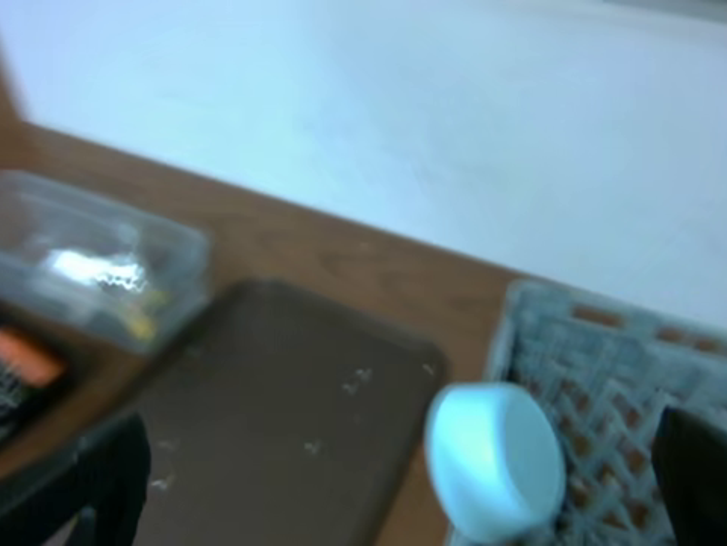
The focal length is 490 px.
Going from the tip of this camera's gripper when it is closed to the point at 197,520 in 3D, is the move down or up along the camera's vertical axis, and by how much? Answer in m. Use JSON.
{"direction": "down", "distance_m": 0.182}

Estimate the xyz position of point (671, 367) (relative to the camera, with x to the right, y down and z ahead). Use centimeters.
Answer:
(35.0, 10.8, 52.9)

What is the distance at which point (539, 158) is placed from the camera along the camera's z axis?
60.6 centimetres

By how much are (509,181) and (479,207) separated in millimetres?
60

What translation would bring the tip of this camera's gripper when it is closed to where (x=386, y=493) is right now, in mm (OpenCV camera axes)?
(15, 173, 367)

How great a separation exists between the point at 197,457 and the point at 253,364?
11.8 centimetres

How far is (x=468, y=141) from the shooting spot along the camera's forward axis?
0.634m

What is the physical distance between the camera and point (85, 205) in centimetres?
66.0

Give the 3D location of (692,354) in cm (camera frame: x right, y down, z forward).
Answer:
(36.4, 9.0, 51.1)

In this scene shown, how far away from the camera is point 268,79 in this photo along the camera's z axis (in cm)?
71.4

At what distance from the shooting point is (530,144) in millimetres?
600

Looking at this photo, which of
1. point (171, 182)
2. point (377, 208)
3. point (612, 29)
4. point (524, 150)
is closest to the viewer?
point (612, 29)

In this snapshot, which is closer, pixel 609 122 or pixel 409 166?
pixel 609 122

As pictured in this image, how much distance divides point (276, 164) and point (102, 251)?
279mm

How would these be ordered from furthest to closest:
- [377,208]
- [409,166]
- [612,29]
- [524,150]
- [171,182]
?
[171,182] → [377,208] → [409,166] → [524,150] → [612,29]

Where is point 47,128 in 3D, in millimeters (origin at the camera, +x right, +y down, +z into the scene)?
(-604, -278, 989)

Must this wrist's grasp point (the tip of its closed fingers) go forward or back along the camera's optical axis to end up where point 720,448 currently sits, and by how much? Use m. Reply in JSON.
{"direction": "back", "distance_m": 0.025}

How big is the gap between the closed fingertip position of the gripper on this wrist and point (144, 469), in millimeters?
47

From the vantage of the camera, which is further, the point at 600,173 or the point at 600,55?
the point at 600,173

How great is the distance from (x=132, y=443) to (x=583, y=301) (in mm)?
532

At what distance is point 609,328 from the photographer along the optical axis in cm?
54.2

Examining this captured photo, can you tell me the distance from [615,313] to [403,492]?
11.83 inches

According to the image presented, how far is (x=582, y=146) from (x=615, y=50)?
11.1 centimetres

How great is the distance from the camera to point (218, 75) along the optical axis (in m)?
0.747

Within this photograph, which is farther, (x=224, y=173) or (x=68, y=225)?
(x=224, y=173)

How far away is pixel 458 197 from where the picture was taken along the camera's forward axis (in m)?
0.690

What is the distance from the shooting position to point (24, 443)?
19.51 inches
